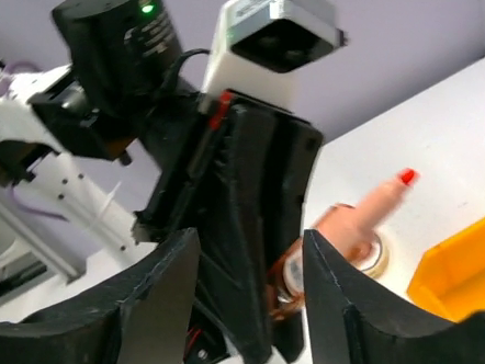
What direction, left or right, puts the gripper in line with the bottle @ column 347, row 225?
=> right
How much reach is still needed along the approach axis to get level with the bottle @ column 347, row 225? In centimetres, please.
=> 1.6 centimetres
